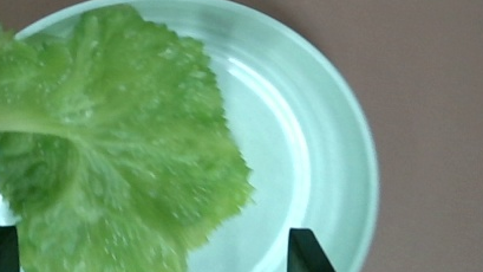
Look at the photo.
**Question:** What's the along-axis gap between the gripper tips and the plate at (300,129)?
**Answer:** Looks like 0.051 meters.

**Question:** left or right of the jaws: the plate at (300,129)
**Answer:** It's right for the plate at (300,129).

